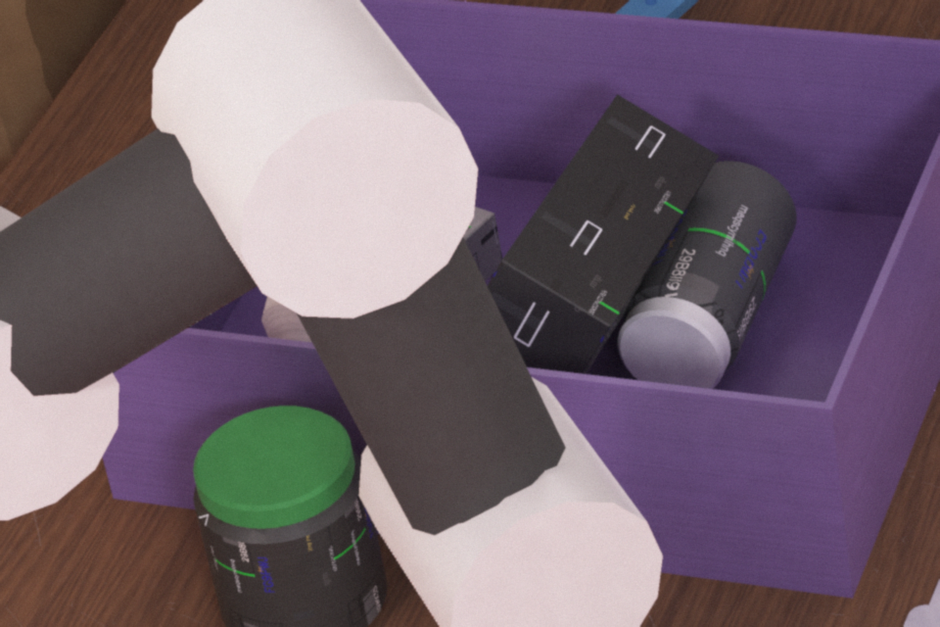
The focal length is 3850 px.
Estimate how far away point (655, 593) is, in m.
1.689
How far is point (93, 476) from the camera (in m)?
2.030
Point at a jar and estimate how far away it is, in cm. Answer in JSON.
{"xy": [708, 279], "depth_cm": 198.5}
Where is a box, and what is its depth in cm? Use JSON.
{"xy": [596, 237], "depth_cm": 193.3}
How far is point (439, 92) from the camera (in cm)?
215.8
